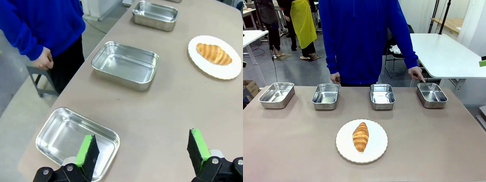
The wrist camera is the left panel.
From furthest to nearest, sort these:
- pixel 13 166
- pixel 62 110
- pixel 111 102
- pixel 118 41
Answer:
pixel 13 166, pixel 118 41, pixel 111 102, pixel 62 110

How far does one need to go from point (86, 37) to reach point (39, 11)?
148.1 centimetres

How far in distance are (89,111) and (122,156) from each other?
0.153m

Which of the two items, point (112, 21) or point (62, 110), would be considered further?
point (112, 21)

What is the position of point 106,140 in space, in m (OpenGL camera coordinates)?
(-0.039, -0.125, -0.412)

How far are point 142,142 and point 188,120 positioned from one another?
0.141 meters

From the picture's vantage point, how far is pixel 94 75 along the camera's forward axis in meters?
0.525

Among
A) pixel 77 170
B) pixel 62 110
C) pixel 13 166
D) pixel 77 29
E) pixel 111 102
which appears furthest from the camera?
pixel 13 166

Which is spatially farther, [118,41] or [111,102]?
[118,41]

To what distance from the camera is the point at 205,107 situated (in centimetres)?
45.1

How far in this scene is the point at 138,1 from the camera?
2.576 ft

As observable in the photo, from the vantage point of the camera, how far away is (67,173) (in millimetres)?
91

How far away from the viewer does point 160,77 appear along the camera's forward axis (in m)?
0.514

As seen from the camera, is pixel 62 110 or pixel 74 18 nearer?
pixel 62 110

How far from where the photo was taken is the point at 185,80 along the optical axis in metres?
0.505

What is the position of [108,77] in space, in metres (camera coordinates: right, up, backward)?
(-0.037, 0.038, -0.490)

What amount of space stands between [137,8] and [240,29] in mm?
547

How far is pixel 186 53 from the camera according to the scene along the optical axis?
570 millimetres

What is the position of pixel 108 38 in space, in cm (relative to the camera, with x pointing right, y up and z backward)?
(-5.2, 20.0, -62.2)

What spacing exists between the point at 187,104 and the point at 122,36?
0.355 meters

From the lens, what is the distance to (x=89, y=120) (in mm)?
388

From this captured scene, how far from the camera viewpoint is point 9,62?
186.3cm

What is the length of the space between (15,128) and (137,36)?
4.747 ft
